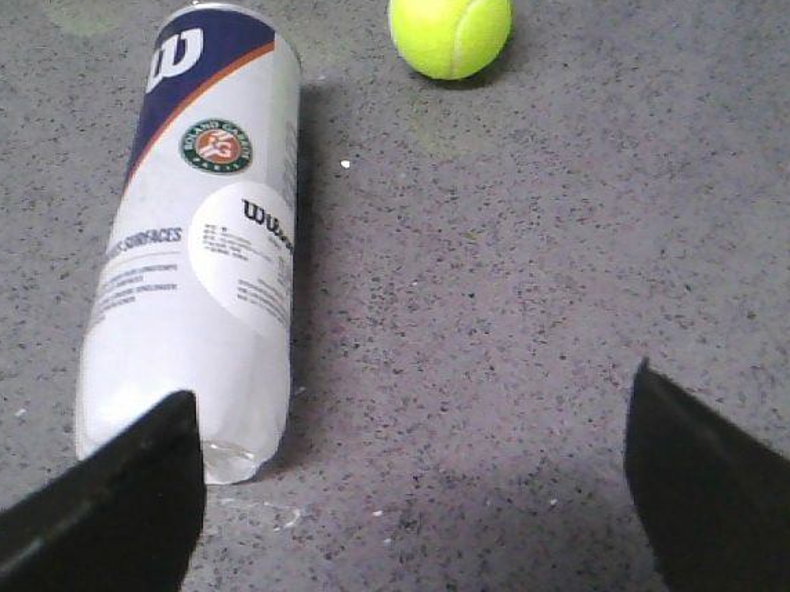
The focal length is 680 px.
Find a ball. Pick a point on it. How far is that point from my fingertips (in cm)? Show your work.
Where the fingertips would meet: pixel (419, 431), depth ~ 11.7 cm
Ball: pixel (450, 13), depth ~ 34.7 cm
Forward = object depth - fingertip depth = 34.7 - 11.7 = 23.0 cm
Right of the fingertips ~ 2.2 cm
Down from the fingertips ~ -15.0 cm
Straight-line distance = sqrt(forward**2 + right**2 + down**2) = sqrt(23.0**2 + 2.2**2 + (-15.0)**2) = 27.5 cm
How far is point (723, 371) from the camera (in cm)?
28.0
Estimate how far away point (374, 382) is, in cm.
28.6
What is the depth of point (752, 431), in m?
0.265
